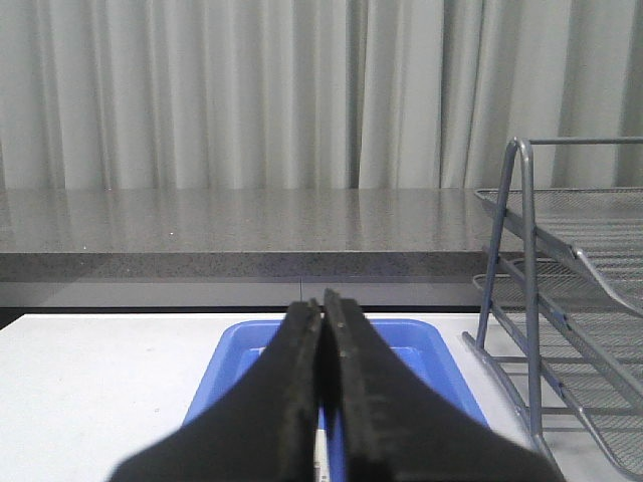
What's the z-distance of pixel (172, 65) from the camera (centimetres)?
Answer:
127.8 centimetres
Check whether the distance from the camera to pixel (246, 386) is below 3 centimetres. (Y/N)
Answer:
N
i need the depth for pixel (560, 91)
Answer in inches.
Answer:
48.5 inches
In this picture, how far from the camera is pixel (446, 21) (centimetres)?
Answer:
122.6 centimetres
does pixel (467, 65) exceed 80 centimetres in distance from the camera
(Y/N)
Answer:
Y
